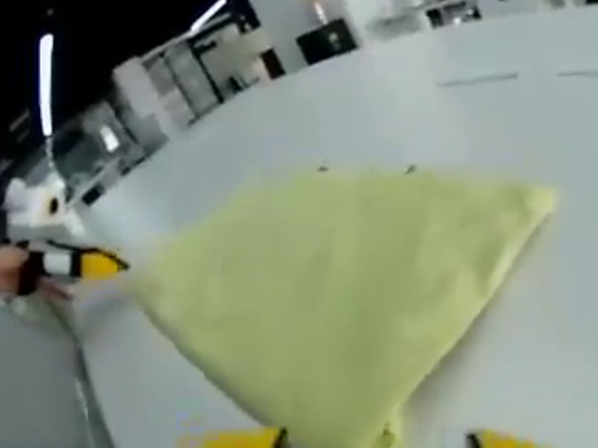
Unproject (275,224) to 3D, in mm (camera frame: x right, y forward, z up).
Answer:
(-23, 368, 0)

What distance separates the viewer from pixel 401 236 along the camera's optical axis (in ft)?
0.82

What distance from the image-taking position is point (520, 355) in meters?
0.14

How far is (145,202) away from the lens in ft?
2.85

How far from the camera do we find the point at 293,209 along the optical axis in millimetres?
373

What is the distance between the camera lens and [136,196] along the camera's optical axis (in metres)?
1.02

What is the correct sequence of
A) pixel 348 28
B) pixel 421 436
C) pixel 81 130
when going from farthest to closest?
1. pixel 81 130
2. pixel 348 28
3. pixel 421 436

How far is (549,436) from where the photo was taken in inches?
4.21

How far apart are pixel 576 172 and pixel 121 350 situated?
1.396 feet

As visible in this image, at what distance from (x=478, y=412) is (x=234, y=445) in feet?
0.34

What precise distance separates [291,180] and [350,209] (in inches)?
5.59

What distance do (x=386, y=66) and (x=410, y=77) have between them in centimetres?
19.9

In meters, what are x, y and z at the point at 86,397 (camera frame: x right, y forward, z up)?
(-0.216, 0.307, -0.160)

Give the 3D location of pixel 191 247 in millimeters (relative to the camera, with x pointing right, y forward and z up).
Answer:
(-128, 441, -26)

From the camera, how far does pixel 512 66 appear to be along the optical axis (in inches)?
17.96

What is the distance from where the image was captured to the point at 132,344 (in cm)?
33.7

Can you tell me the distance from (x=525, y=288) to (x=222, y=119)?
4.415 ft

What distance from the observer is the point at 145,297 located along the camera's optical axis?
1.328ft

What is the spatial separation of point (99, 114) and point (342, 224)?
644.6cm

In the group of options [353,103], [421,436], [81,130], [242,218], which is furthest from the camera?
[81,130]

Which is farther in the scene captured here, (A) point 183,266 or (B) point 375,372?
(A) point 183,266

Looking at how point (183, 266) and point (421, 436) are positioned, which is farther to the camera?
point (183, 266)

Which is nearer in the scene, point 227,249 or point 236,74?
point 227,249
